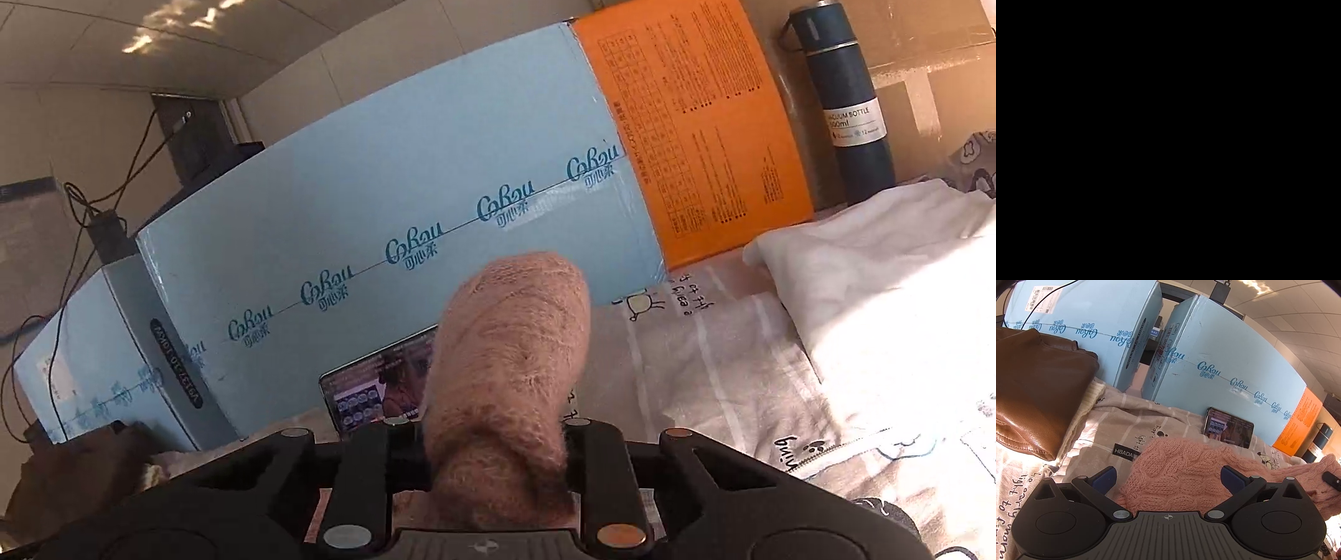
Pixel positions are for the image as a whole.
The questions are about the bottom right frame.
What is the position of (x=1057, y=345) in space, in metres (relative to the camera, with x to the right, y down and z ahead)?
(-0.197, -0.146, 0.205)

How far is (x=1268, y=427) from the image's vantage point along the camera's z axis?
0.441 meters

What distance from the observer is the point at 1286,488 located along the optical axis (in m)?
0.070

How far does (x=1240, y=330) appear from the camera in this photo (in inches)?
10.66

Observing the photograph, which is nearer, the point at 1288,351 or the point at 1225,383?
the point at 1225,383

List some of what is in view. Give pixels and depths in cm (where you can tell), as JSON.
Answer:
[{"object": "cream knit", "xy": [1086, 405], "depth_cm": 21.0}, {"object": "folded brown leather jacket", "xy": [1037, 392], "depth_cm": 12.4}, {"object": "pink cable-knit sweater", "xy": [1179, 469]}, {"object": "printed bedsheet", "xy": [1117, 426], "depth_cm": 24.0}, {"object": "phone", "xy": [1229, 426], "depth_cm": 37.3}]

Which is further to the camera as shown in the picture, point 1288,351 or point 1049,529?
point 1288,351

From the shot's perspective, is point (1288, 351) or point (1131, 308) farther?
point (1288, 351)

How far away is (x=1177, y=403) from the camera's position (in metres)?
0.336

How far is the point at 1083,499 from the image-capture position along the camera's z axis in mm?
70

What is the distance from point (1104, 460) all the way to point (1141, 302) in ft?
0.911

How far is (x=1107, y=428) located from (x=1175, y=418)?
0.133 meters

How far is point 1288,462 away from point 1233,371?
42.6cm

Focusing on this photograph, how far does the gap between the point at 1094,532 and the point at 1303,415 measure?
0.740 meters

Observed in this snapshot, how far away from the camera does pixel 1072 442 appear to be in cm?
17.5

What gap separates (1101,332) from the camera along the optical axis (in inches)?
10.08

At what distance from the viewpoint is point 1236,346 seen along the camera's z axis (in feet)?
0.954

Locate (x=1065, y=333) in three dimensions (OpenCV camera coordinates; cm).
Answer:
(-22.6, -20.7, 25.1)
